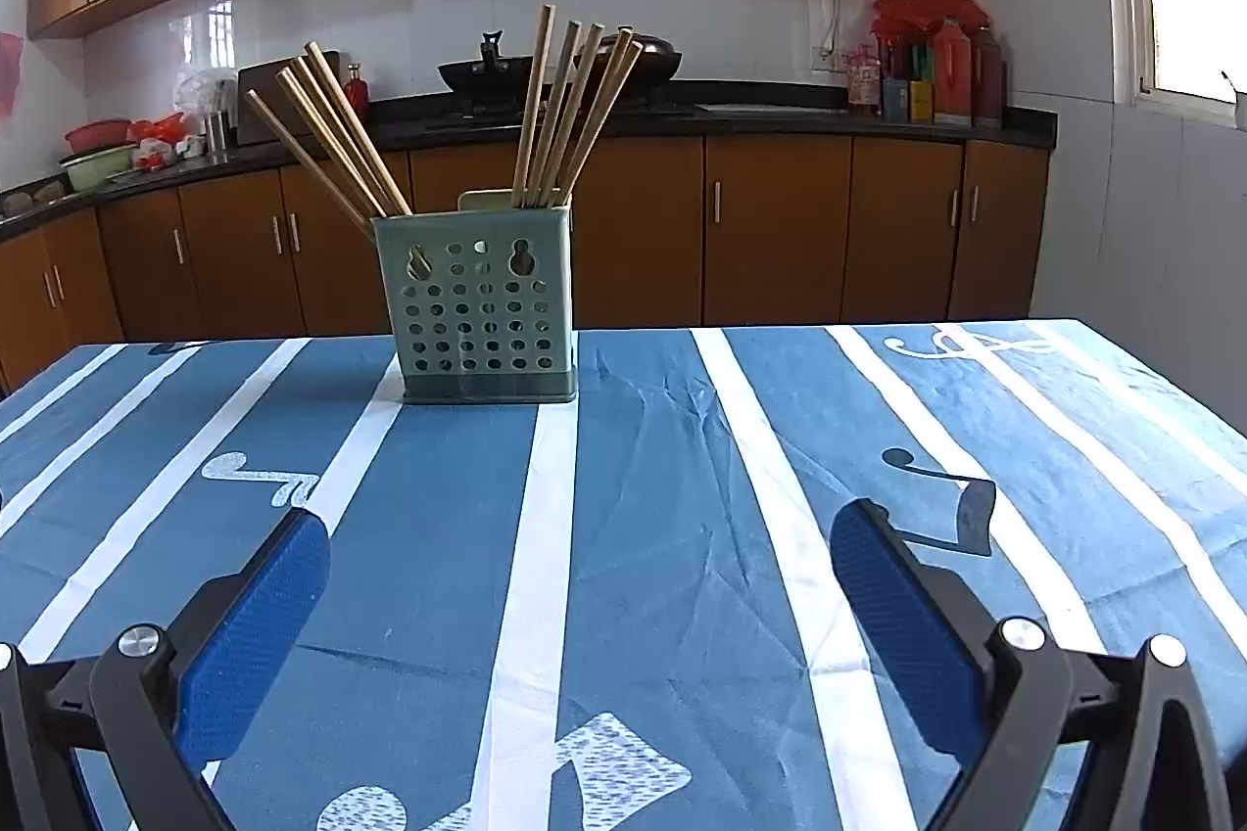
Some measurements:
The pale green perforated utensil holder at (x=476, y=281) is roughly thirteen centimetres across.
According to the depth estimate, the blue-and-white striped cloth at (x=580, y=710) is twenty-one centimetres from the camera.
